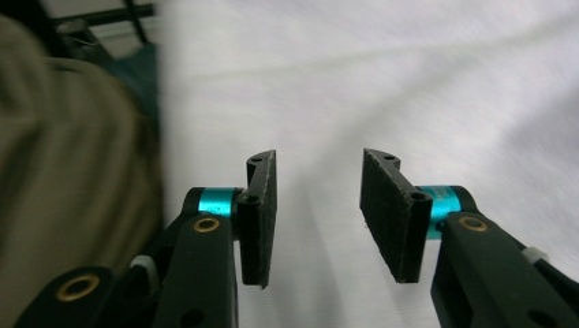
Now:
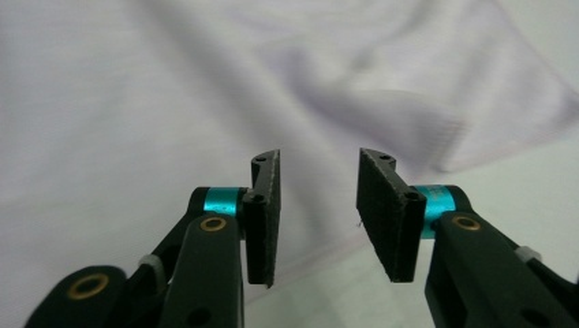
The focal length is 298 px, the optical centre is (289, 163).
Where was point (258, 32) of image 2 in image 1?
[482, 55]
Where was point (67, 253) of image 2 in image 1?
[315, 240]
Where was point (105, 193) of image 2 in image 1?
[344, 191]
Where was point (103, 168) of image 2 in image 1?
[340, 167]
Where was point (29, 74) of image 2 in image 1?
[269, 68]
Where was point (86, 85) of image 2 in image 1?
[318, 85]
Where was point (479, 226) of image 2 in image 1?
on the gripper
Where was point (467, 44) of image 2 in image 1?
out of view
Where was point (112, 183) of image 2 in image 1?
[350, 183]
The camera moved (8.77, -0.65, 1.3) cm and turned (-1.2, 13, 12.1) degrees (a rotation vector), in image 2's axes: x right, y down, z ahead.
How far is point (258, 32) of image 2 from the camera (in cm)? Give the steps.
In image 1: (482, 55)
Lens distortion: small
Corrected for the turn = (482, 55) rotated by (1.2, -13, -12.1) degrees = (375, 31)
Disparity in x = 375 - 258 = 117 px
Pixels from centre = 375 - 289 = 86 px
Depth = (focal length × move right - pixels from centre × move ahead) / disparity = (298 × 8.77 - 86 × 1.3) / 117 = (2613.46 - 111.8) / 117 = 2501.66 / 117 = 21.4 cm
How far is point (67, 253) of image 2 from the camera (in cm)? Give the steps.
In image 1: (315, 240)
Lens distortion: small
Corrected for the turn = (315, 240) rotated by (1.2, -13, -12.1) degrees = (263, 233)
Disparity in x = 263 - 67 = 196 px
Pixels from centre = 263 - 289 = -26 px
Depth = (focal length × move right - pixels from centre × move ahead) / disparity = (298 × 8.77 - (-26) × 1.3) / 196 = (2613.46 - (-33.8)) / 196 = 2647.26 / 196 = 13.5 cm
